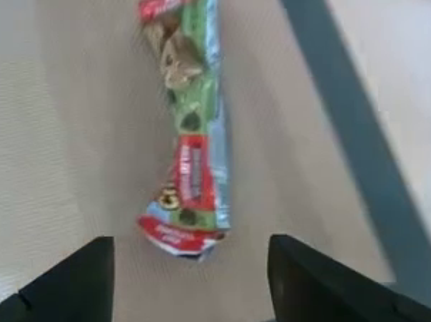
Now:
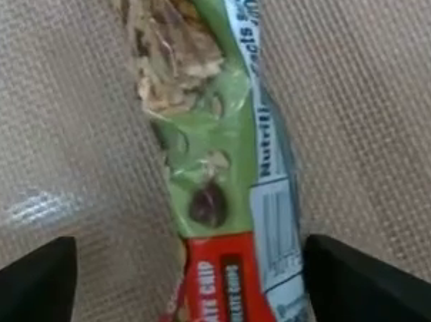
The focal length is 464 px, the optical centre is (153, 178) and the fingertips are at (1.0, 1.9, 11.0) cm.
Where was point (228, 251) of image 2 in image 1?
[196, 142]
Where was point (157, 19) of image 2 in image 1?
[177, 51]
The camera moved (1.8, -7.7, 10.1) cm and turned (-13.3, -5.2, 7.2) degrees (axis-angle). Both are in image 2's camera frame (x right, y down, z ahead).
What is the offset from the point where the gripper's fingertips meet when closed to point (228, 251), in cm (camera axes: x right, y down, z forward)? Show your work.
In image 1: (196, 142)
Lens distortion: small
With the camera's turn undone = (196, 142) rotated by (13.3, 5.2, -7.2) degrees = (230, 20)
Shift in y = 20 − 251 = -231 px
Pixels from centre = 20 − 178 = -158 px
Depth = (focal length × move down − pixels from centre × move ahead) ÷ shift = (464 × (-7.7) − (-158) × 10.1) ÷ (-231) = (-3572.8 − (-1595.8)) ÷ (-231) = -1977 ÷ (-231) = 8.6 cm
Right of the camera = (x − centre x) × depth ÷ focal length = (228 − 153) × 8.6 ÷ 464 = 1.4 cm
Down from the camera = (y − centre y) × depth ÷ focal length = (251 − 178) × 8.6 ÷ 464 = 1.4 cm
Offset = (right, down, depth) − fingertips = (1.4, 1.4, 8.6) − (1.0, 1.9, 11.0) = (0.4, -0.5, -2.4) cm
Between the fingers? maybe
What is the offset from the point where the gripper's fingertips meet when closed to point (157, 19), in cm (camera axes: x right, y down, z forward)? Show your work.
In image 1: (177, 51)
Lens distortion: small
With the camera's turn undone = (177, 51) rotated by (13.3, 5.2, -7.2) degrees = (199, -82)
Shift in y = -82 − 19 = -101 px
Pixels from centre = -82 − 178 = -260 px
Depth = (focal length × move down − pixels from centre × move ahead) ÷ shift = (464 × (-7.7) − (-260) × 10.1) ÷ (-101) = (-3572.8 − (-2626)) ÷ (-101) = -946.8 ÷ (-101) = 9.4 cm
Right of the camera = (x − centre x) × depth ÷ focal length = (157 − 153) × 9.4 ÷ 464 = 0.1 cm
Down from the camera = (y − centre y) × depth ÷ focal length = (19 − 178) × 9.4 ÷ 464 = -3.2 cm
Offset = (right, down, depth) − fingertips = (0.1, -3.2, 9.4) − (1.0, 1.9, 11.0) = (-0.9, -5.1, -1.6) cm
Between the fingers? no
